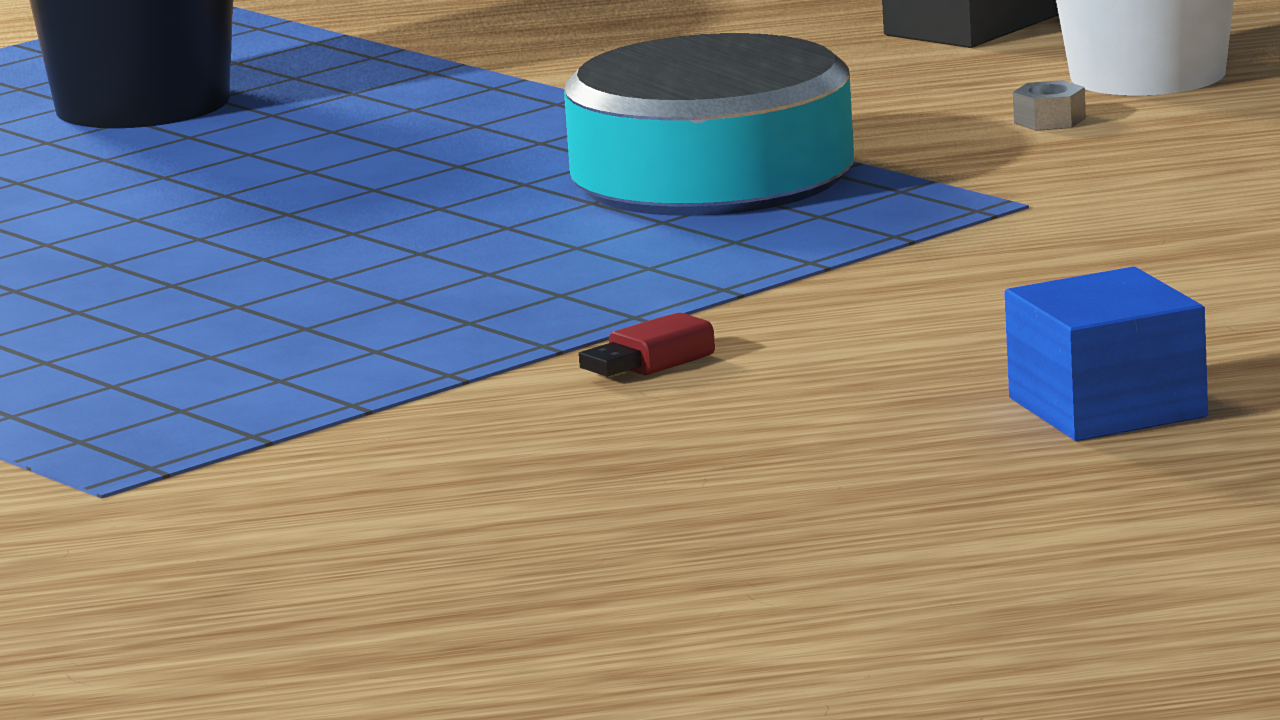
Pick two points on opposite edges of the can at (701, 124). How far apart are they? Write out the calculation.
Real size ≈ 8.4 cm
Endpoints: (567, 132), (851, 116)
Size in the image = sqrt((851 - 567)^2 + (132 - 116)^2) = 284 px
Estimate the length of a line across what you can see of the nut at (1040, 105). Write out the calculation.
Real size ≈ 2.2 cm
Endpoints: (1013, 108), (1084, 102)
Size in the image = sqrt((1084 - 1013)^2 + (108 - 102)^2) = 71 px
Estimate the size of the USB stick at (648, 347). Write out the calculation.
Real size ≈ 3.8 cm
Endpoints: (581, 368), (712, 328)
Size in the image = sqrt((712 - 581)^2 + (368 - 328)^2) = 137 px
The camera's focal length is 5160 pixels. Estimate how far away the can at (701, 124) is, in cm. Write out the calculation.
Depth = focal length * real size / size in the image = 5160 * 8.4 / 284 = 152.6 cm
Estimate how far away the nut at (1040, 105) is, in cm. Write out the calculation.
Depth = focal length * real size / size in the image = 5160 * 2.2 / 71 = 159.9 cm
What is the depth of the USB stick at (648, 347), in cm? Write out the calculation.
Depth = focal length * real size / size in the image = 5160 * 3.8 / 137 = 143.1 cm
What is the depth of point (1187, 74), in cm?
160.6
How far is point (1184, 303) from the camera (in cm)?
130.1
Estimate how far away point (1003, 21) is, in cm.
168.5
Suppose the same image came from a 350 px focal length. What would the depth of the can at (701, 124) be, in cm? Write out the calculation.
Depth = focal length * real size / size in the image = 350 * 8.4 / 284 = 10.4 cm
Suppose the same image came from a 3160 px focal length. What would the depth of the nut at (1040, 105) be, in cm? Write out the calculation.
Depth = focal length * real size / size in the image = 3160 * 2.2 / 71 = 97.9 cm
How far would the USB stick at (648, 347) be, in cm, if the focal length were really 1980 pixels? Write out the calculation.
Depth = focal length * real size / size in the image = 1980 * 3.8 / 137 = 54.9 cm
